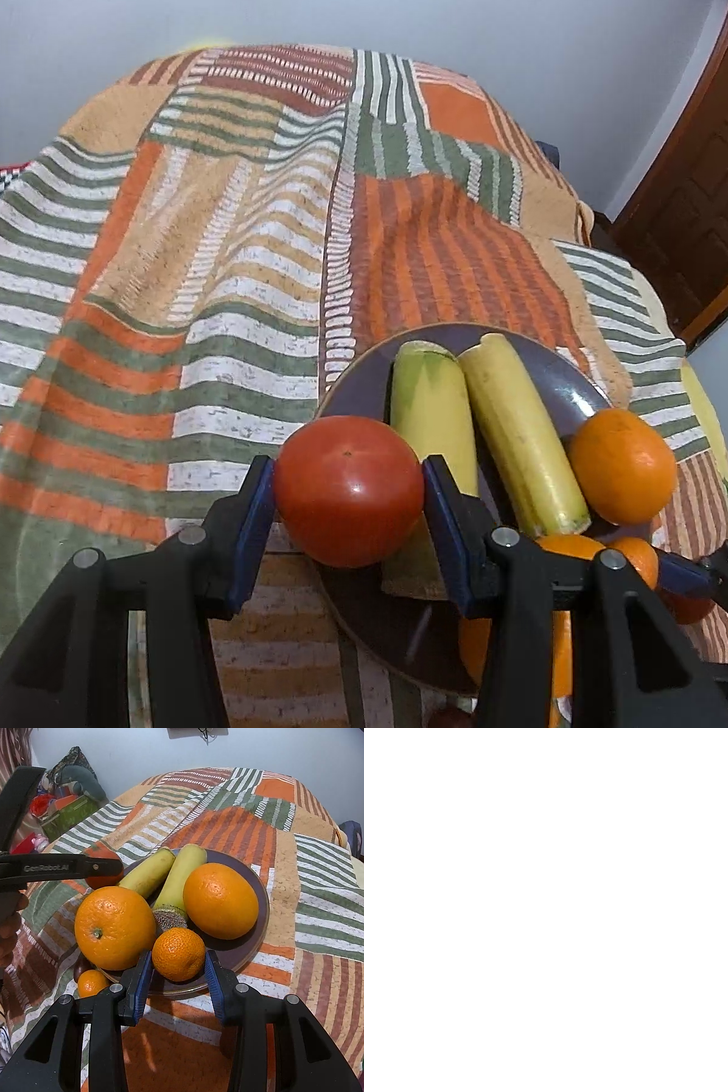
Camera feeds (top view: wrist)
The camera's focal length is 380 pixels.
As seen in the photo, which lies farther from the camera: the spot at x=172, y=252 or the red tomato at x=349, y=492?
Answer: spot at x=172, y=252
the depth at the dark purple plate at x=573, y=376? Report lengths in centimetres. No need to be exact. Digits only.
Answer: 20
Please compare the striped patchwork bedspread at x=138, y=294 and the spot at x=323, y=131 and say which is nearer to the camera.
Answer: striped patchwork bedspread at x=138, y=294
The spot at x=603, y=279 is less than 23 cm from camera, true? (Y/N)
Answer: N
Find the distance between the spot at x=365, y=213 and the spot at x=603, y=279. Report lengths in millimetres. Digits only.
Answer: 231
